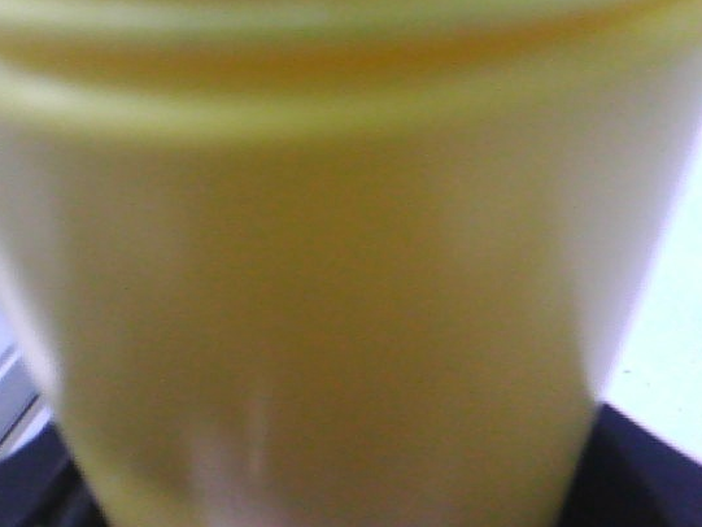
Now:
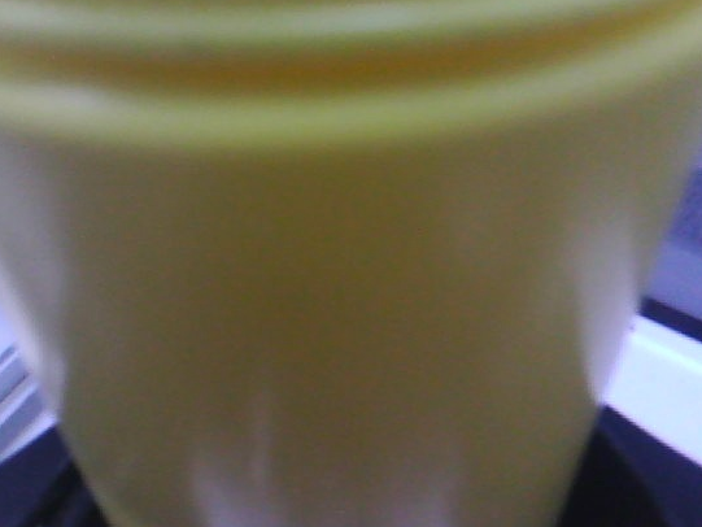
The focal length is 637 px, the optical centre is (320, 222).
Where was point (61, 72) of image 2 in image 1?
moved
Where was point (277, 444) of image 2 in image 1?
moved
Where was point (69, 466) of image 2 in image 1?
on the gripper
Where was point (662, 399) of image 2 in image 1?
out of view
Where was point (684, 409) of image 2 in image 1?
out of view
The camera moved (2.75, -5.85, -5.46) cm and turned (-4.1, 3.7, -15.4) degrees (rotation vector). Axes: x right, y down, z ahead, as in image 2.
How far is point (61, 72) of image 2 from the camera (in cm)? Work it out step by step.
Same point in image 1: it moved, so can't triangulate
Estimated depth: about 6.3 cm
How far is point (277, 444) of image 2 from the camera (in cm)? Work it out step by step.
Same point in image 1: it moved, so can't triangulate
Estimated depth: about 4.5 cm
